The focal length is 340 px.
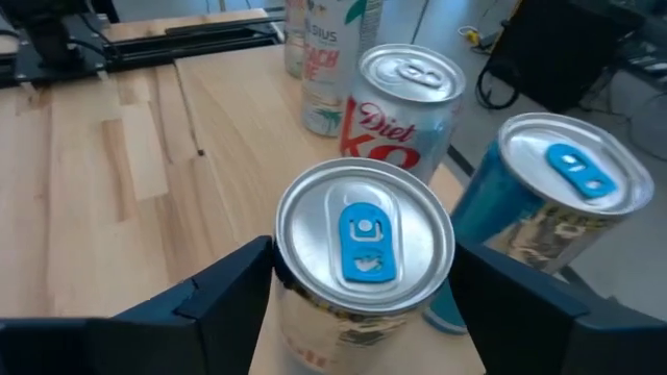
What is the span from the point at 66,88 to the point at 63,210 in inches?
10.49

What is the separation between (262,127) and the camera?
32.1cm

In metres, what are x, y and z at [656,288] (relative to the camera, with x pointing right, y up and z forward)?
(1.347, -0.406, 1.394)

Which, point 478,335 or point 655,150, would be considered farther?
point 655,150

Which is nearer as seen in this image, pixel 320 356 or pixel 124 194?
pixel 320 356

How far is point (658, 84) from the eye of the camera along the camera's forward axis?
202.4cm

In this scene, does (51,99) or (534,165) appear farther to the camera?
(51,99)

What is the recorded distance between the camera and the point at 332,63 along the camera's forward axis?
0.848 ft

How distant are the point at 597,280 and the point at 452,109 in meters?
1.651

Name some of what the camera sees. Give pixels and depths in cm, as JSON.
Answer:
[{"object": "blue-tabbed can", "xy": [364, 273], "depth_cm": 8.6}, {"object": "Diet Coke can", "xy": [401, 108], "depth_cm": 16.4}]

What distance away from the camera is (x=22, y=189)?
423 mm

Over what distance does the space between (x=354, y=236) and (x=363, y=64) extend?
117 mm

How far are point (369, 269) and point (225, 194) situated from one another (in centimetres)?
20.5

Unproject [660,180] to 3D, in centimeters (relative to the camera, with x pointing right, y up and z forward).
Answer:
(178.8, 5.1, 182.5)

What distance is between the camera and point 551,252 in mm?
129

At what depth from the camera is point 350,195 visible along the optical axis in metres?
0.102

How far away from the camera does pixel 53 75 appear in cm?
54.0

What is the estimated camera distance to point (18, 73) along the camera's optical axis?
52.9 centimetres
